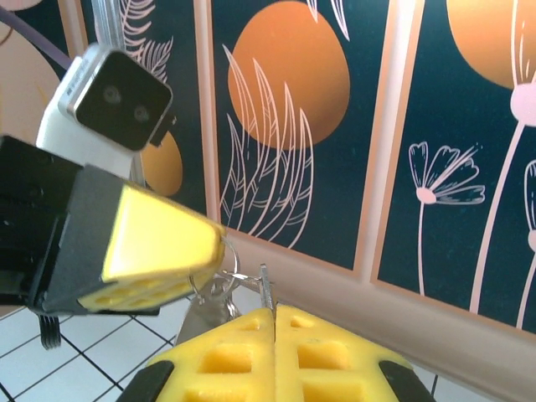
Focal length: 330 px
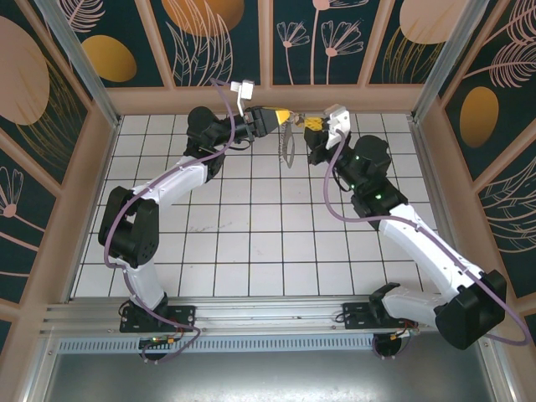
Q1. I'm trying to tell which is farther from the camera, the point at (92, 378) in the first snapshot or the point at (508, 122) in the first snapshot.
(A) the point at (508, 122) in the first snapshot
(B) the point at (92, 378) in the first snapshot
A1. (B) the point at (92, 378) in the first snapshot

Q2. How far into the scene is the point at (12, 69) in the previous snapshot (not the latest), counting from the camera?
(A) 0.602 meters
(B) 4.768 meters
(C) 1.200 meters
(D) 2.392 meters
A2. (A) 0.602 meters

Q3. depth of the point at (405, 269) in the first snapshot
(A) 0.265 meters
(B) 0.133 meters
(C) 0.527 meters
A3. (C) 0.527 meters

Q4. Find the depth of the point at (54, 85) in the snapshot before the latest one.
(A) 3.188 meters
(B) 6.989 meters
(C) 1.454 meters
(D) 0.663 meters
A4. (D) 0.663 meters

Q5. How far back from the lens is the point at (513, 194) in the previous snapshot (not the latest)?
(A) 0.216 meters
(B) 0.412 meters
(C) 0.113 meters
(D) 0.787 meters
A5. (B) 0.412 meters

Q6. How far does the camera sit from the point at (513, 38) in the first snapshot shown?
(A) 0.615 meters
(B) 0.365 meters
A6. (B) 0.365 meters

